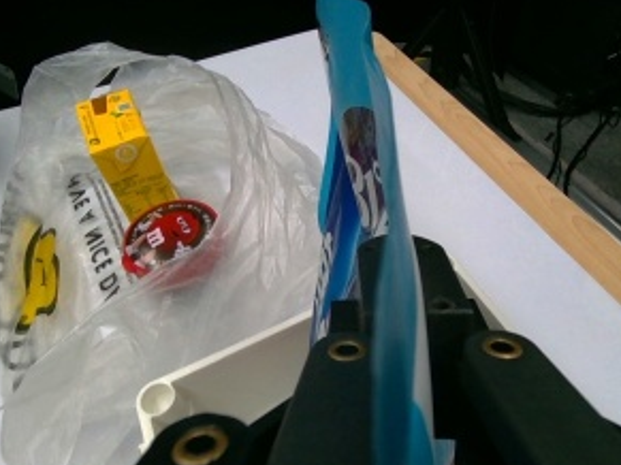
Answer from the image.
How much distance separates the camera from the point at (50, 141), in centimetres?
It's 45.5 centimetres away.

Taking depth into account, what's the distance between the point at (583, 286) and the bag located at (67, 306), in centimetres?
Roughly 39.7 centimetres.

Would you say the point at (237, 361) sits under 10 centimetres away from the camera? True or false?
False.

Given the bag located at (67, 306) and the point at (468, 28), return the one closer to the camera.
Going with the bag located at (67, 306).

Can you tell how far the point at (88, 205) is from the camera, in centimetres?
Looks like 44.7 centimetres.

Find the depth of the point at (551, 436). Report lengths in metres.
Its depth is about 0.050 metres.

